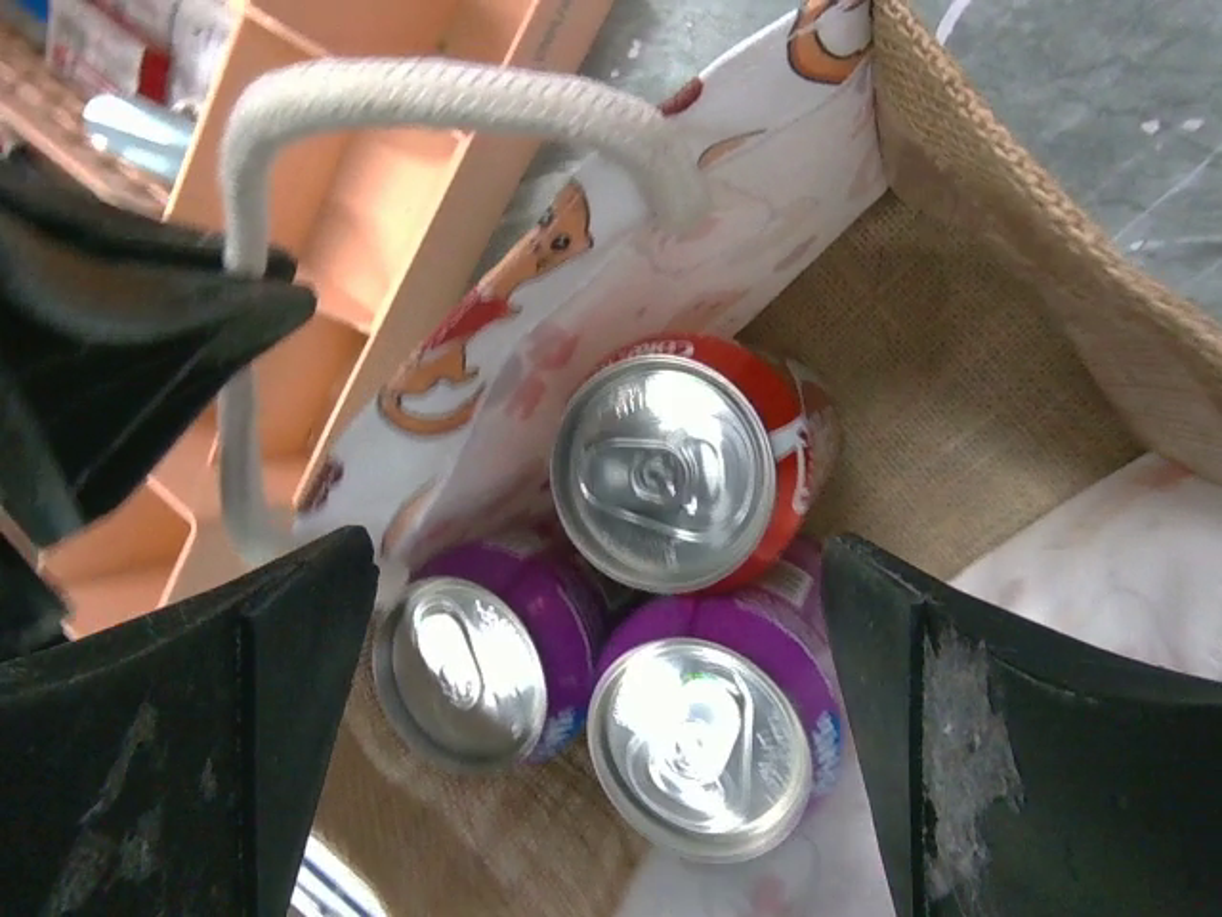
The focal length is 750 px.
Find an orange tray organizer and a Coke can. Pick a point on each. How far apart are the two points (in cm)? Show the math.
Orange tray organizer: pixel (388, 214), depth ≈ 29.7 cm
Coke can: pixel (694, 453), depth ≈ 16.9 cm
Gap across the image ≈ 14.4 cm
Depth gap = 29.7 − 16.9 = 12.8 cm
Distance = √(gap across the image² + depth gap²) = √(14.4² + 12.8²) = 19.3 cm
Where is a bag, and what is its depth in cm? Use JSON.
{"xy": [999, 362], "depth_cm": 24.5}
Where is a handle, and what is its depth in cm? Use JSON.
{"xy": [316, 96], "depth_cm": 11.1}
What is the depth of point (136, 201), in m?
0.272
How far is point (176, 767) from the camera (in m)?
0.085
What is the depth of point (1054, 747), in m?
0.068
